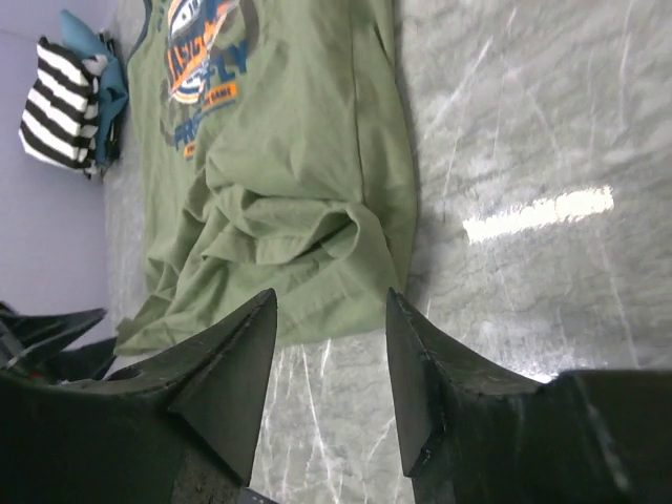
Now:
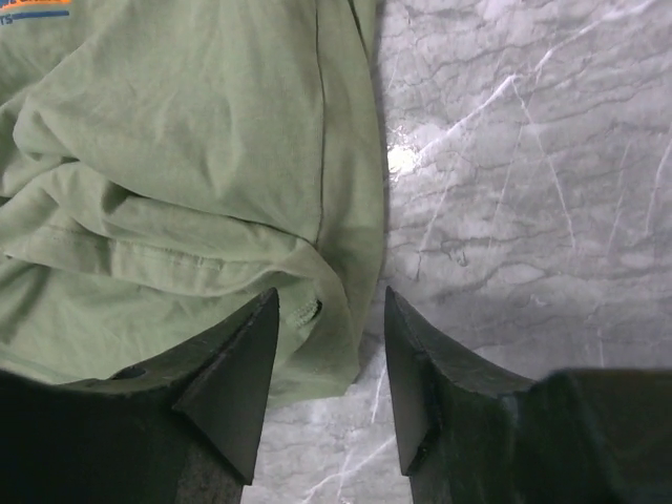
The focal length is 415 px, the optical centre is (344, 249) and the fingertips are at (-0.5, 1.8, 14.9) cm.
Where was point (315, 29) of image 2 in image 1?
[350, 55]
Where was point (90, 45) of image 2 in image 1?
[239, 112]
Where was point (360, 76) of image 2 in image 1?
[384, 77]
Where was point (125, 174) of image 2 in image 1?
[248, 180]
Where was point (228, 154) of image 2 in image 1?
[299, 150]
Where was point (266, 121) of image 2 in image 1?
[317, 120]
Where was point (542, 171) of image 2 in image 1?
[524, 104]
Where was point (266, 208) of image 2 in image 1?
[326, 181]
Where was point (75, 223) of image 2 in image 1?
[234, 227]
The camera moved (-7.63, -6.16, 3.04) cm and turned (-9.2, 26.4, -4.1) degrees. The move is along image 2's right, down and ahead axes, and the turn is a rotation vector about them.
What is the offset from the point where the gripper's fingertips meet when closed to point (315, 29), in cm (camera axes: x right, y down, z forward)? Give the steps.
In image 1: (350, 55)
Lens distortion: small
Corrected for the turn = (350, 55) rotated by (9.2, -26.4, 4.1) degrees = (156, -68)
Parallax in x = 156 - 315 = -159 px
Pixels from centre = 156 - 344 = -188 px
Depth = (focal length * move right - pixels from centre * move ahead) / parallax = (415 * (-7.63) - (-188) * 3.04) / (-159) = (-3166.45 - (-571.52)) / (-159) = -2594.93 / (-159) = 16.3 cm
Right of the camera = (x - centre x) * depth / focal length = (315 - 344) * 16.3 / 415 = -1.1 cm
Down from the camera = (y - centre y) * depth / focal length = (29 - 249) * 16.3 / 415 = -8.6 cm
From the fingertips = (right, down, depth) - fingertips = (-1.1, -8.6, 16.3) - (-0.5, 1.8, 14.9) = (-0.6, -10.4, 1.4) cm
Between the fingers? no
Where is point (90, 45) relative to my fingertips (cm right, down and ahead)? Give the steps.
In image 1: (239, 112)
Lens distortion: small
Corrected for the turn = (239, 112) rotated by (9.2, -26.4, 4.1) degrees = (-16, -39)
Parallax in x = -16 - 90 = -106 px
Pixels from centre = -16 - 344 = -360 px
Depth = (focal length * move right - pixels from centre * move ahead) / parallax = (415 * (-7.63) - (-360) * 3.04) / (-106) = (-3166.45 - (-1094.4)) / (-106) = -2072.05 / (-106) = 19.5 cm
Right of the camera: about -12.1 cm
Down from the camera: about -9.8 cm
From the fingertips = (right, down, depth) - fingertips = (-12.1, -9.8, 19.5) - (-0.5, 1.8, 14.9) = (-11.6, -11.6, 4.6) cm
Between the fingers? no
